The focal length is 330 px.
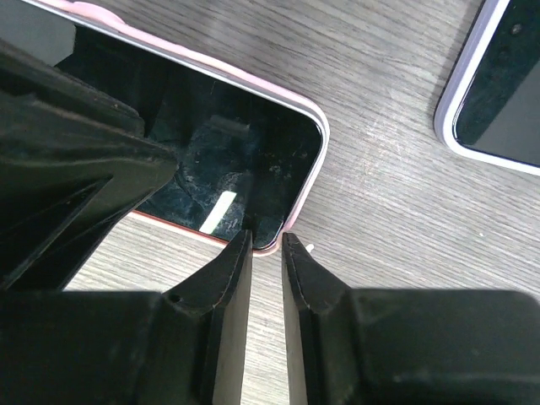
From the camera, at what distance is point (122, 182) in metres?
0.09

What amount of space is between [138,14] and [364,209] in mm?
122

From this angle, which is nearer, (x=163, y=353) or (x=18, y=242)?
(x=163, y=353)

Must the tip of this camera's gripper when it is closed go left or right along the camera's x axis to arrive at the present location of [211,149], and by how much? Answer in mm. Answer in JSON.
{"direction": "left", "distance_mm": 21}

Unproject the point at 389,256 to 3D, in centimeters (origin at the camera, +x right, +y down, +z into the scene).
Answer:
(5.9, 2.7, 16.3)

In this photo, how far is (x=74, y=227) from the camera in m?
0.09

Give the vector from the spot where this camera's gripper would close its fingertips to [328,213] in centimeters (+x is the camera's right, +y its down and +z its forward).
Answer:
(3.0, -1.2, 0.5)

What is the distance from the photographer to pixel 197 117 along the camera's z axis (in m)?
0.12

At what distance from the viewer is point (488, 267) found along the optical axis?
0.537 feet

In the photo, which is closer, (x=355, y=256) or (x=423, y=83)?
(x=423, y=83)

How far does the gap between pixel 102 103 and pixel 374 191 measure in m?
0.11

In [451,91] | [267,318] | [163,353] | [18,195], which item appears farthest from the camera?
[267,318]

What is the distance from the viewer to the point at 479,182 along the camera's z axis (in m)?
0.14

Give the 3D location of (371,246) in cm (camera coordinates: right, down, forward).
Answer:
(4.9, 2.2, 16.1)

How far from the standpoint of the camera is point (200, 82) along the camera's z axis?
0.387 ft

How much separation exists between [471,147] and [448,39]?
0.135 feet

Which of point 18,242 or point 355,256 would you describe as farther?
point 355,256

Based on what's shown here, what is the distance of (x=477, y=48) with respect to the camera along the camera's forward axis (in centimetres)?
11.2

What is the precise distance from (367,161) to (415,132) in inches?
0.88

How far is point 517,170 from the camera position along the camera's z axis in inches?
5.57

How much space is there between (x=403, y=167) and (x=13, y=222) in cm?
13.6

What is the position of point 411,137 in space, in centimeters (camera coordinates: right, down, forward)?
(5.8, -2.7, 13.7)

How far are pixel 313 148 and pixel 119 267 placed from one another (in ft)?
0.40

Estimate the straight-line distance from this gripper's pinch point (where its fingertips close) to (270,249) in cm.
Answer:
0.4

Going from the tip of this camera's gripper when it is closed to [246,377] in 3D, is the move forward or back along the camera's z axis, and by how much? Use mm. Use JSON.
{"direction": "forward", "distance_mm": 57}

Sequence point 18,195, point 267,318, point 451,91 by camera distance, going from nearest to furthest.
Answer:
point 18,195 → point 451,91 → point 267,318

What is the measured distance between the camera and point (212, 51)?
0.413ft
